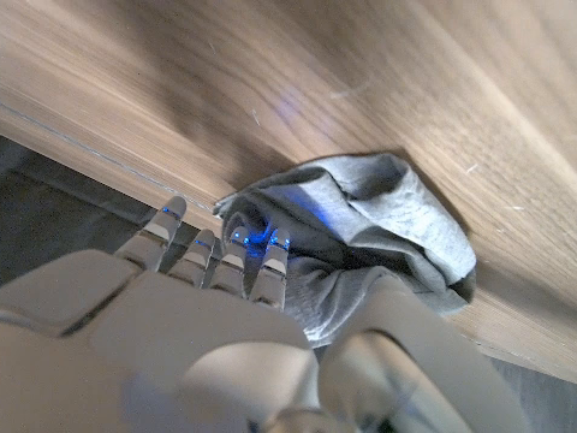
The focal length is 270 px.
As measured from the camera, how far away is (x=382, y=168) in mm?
141

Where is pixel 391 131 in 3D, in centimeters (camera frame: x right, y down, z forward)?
(4.5, -3.5, 13.1)

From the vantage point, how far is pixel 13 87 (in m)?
0.221

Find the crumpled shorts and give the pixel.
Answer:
[384,229]

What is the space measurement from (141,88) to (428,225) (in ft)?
0.598

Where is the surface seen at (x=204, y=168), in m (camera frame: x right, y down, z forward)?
(-0.083, -0.043, 0.251)

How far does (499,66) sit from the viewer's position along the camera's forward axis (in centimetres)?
9.3

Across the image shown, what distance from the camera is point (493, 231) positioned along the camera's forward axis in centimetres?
18.9

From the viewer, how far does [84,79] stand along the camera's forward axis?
0.562 ft

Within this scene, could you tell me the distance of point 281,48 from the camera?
0.344ft

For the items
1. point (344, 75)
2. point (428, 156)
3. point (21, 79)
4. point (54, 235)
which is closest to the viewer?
point (344, 75)

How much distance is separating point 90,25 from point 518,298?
0.401m

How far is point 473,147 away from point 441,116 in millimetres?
23

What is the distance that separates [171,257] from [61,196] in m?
0.257

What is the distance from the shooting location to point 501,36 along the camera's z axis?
0.280ft

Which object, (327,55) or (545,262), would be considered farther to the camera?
(545,262)

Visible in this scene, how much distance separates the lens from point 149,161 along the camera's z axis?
11.28 inches

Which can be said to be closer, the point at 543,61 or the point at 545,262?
the point at 543,61
